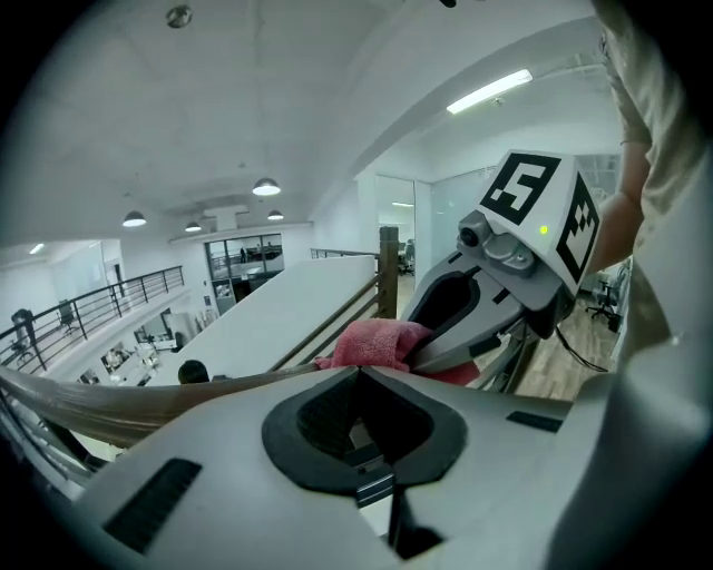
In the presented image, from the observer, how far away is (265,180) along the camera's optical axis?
266.6 centimetres

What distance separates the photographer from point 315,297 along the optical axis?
5.616 ft

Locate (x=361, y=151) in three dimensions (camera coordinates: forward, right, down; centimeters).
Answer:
(168.1, 1.5, -155.8)

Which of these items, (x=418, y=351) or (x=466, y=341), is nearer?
(x=466, y=341)

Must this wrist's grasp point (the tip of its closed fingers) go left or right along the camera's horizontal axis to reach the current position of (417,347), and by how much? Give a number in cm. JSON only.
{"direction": "right", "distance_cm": 3.9}

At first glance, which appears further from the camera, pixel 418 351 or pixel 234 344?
pixel 234 344

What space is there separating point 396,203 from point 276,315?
118.27 inches

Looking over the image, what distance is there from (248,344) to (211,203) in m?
6.595

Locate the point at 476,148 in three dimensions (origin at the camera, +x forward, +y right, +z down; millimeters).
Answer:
(2096, 1999, -2356)

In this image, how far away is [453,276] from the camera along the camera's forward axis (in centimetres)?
14.8

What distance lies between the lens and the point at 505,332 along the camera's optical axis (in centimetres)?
9.9

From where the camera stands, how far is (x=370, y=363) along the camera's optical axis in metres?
0.119

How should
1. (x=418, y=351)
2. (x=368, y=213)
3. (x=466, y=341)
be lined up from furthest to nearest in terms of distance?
(x=368, y=213) → (x=418, y=351) → (x=466, y=341)

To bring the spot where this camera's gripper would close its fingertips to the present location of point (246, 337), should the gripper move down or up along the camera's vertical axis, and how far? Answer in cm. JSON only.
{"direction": "down", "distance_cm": 49.4}

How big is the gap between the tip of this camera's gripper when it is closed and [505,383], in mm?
825

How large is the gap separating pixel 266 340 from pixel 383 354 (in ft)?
6.087

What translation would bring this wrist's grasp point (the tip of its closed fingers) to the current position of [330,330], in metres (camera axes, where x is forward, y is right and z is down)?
(1.707, -0.338, 0.448)

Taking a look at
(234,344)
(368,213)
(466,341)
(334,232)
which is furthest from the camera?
(334,232)

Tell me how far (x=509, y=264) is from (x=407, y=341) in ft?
0.318

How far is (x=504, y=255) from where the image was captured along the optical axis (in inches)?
3.93

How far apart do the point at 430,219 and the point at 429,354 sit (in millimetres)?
3919

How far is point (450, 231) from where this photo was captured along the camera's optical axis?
3.092m

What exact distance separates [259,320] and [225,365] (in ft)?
2.301

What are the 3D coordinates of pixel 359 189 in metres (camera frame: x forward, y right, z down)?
(2.657, -0.016, -1.621)

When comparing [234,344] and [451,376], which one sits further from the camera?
[234,344]

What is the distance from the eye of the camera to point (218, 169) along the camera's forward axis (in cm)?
318.9

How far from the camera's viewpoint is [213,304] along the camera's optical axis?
6311mm
